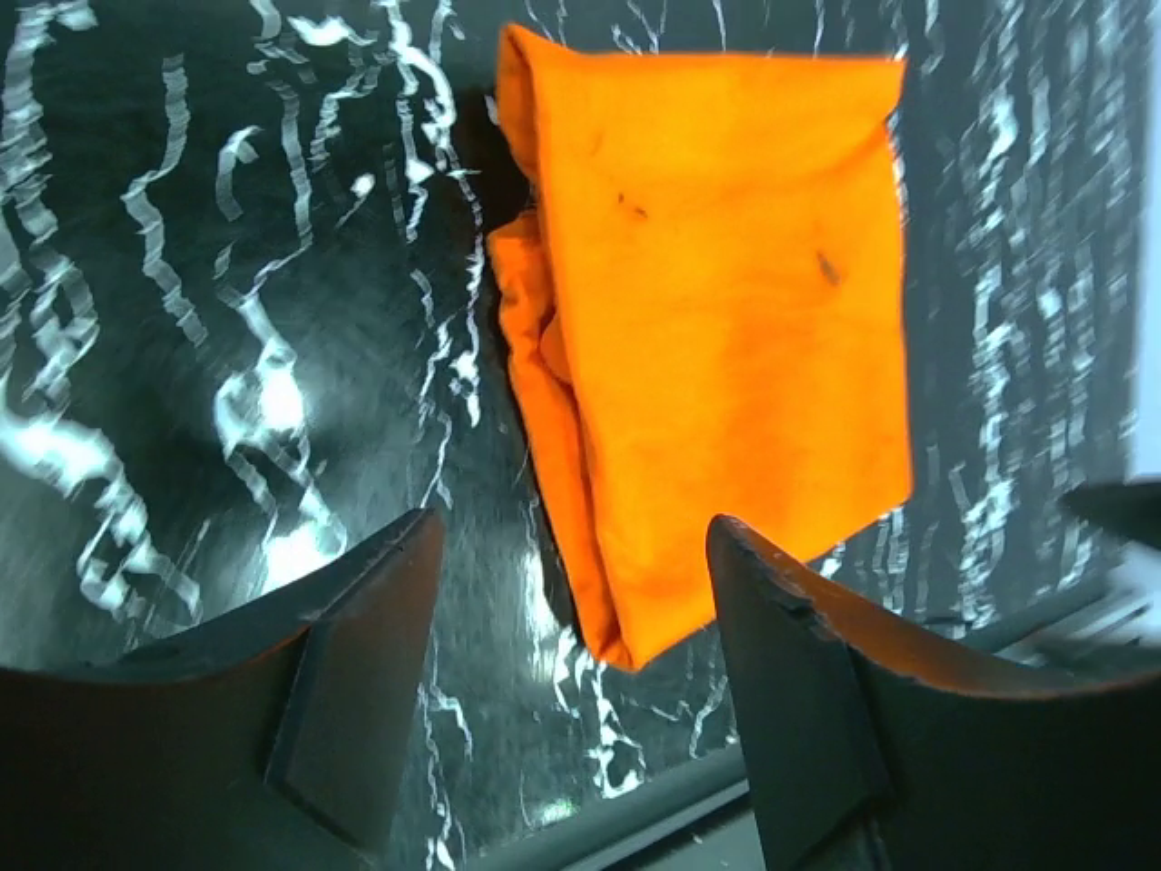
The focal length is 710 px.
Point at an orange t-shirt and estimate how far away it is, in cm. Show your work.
Pixel: (726, 309)
Edge pixels: (694, 53), (705, 625)
Size in pixels = sqrt((705 - 694)^2 + (625 - 53)^2) = 572 px
Real size ≈ 22.9 cm
Distance = focal length * real size / size in pixels = 710 * 22.9 / 572 = 28.4 cm
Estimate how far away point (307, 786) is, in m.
0.079
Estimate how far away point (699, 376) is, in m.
0.286
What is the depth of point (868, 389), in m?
0.357
